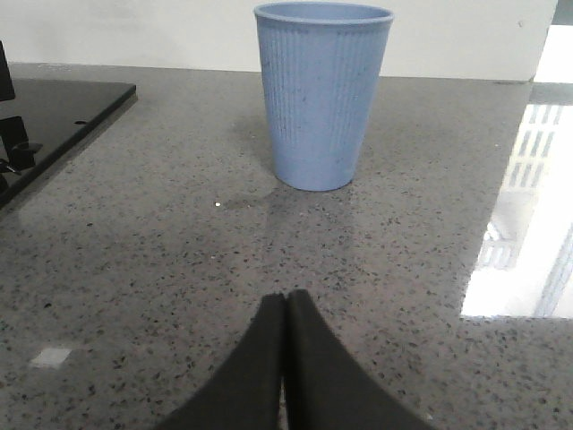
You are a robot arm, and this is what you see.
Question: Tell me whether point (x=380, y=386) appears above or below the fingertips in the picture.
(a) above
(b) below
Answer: (b)

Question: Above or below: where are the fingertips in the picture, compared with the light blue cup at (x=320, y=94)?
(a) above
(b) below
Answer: (b)

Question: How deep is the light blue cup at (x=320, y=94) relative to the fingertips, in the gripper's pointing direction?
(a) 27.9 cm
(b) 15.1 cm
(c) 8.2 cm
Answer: (b)

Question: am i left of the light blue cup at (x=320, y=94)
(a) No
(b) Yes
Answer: (b)

